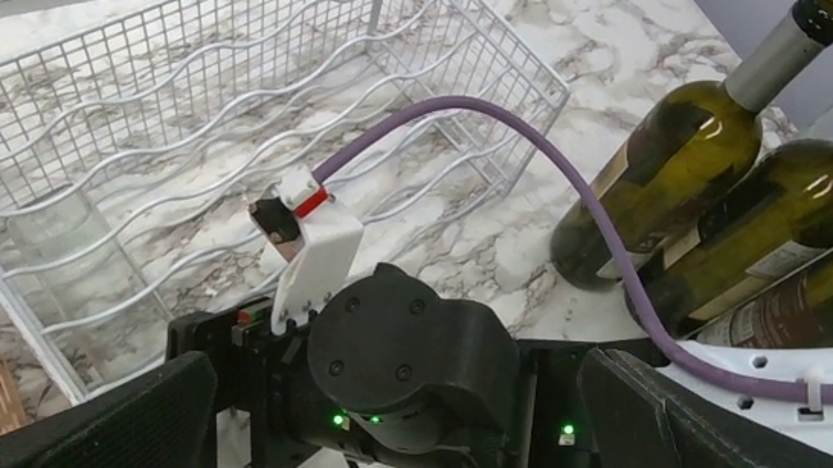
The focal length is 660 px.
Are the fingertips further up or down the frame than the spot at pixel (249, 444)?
The fingertips are further up in the frame.

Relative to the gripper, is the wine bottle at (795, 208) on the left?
no

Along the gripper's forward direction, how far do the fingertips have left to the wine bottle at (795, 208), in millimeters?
Looks like 214 mm.

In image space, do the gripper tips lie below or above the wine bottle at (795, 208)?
The gripper tips appear below the wine bottle at (795, 208) in the image.

